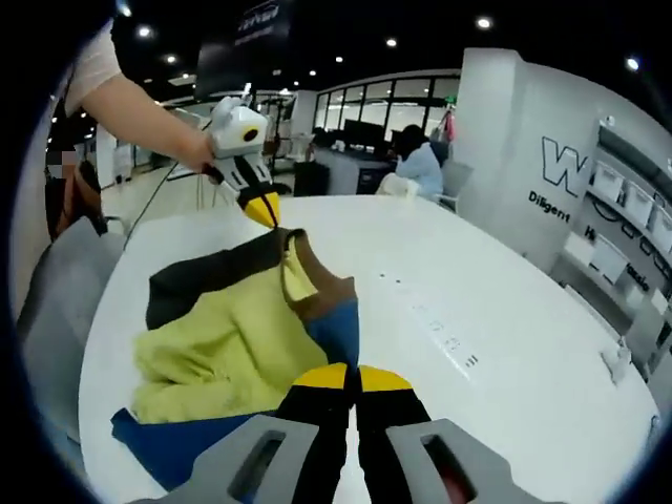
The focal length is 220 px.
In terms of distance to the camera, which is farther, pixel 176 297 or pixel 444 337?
pixel 444 337

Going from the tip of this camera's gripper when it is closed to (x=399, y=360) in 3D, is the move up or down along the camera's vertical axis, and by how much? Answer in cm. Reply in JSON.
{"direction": "down", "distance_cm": 7.3}

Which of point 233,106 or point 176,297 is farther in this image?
point 176,297

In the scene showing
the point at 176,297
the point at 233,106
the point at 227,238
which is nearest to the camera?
the point at 233,106

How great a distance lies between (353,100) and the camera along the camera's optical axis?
4.54 m

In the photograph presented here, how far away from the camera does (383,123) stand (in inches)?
154.89

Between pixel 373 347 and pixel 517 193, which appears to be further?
pixel 517 193

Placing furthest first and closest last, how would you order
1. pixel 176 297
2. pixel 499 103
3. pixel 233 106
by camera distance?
pixel 499 103, pixel 176 297, pixel 233 106

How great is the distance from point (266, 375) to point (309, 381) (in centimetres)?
14.8

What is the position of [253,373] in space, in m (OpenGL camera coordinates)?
(-0.103, -0.119, -0.204)

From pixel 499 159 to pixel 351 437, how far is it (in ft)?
8.28

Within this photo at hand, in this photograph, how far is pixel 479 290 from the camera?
430 millimetres

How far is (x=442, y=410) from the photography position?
20.8cm

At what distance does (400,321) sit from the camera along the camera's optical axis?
33.0 cm

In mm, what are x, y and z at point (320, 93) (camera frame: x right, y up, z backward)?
(-841, 5063, -5228)

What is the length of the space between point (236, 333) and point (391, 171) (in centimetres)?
232.8

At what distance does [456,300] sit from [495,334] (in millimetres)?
103

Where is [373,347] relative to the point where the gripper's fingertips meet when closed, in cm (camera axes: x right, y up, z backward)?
(2.1, -5.7, -15.6)

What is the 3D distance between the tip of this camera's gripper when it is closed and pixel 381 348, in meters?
0.17

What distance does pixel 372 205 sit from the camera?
0.78 meters

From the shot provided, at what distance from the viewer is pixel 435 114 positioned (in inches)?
114.16

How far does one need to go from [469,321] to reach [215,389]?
39.3cm

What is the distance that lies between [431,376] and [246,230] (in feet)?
1.63

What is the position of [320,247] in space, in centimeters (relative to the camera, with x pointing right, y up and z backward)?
(-6.1, 3.5, -48.3)

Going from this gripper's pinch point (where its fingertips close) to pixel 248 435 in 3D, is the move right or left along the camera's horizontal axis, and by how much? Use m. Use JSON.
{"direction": "left", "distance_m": 0.041}

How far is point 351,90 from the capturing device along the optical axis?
446.2 centimetres

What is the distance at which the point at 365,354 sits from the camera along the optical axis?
27.2 centimetres
